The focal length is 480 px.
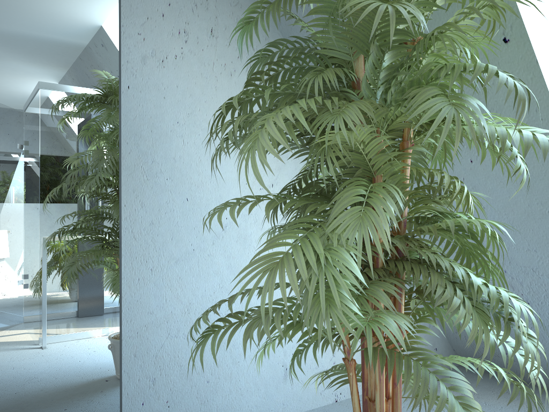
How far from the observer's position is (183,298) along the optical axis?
2082 millimetres

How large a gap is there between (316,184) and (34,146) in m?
1.13

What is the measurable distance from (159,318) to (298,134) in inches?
44.7

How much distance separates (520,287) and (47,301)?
215 centimetres

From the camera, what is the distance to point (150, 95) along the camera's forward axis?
6.64ft

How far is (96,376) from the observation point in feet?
6.19

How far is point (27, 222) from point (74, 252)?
0.20 metres

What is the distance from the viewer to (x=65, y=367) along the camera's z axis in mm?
1823

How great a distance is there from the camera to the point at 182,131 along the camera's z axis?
2.10 meters

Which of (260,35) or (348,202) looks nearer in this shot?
(348,202)

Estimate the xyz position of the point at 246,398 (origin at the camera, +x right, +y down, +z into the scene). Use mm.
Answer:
(-133, 908, 2246)

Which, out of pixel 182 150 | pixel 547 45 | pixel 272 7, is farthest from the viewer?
pixel 182 150

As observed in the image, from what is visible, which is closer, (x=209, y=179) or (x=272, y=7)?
(x=272, y=7)

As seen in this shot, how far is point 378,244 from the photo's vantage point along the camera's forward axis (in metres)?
0.95

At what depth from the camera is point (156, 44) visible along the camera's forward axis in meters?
2.04

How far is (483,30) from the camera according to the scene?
171cm

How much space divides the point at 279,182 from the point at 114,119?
84 cm

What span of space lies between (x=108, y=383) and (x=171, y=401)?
0.95ft

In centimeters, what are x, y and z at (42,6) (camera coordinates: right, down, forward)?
(-89, -76, 181)

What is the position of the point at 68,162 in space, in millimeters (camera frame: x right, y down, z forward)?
(-799, -168, 1849)

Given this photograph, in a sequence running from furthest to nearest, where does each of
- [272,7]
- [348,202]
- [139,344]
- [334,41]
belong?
1. [139,344]
2. [272,7]
3. [334,41]
4. [348,202]

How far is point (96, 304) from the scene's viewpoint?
189cm

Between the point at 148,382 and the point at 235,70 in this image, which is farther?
the point at 235,70
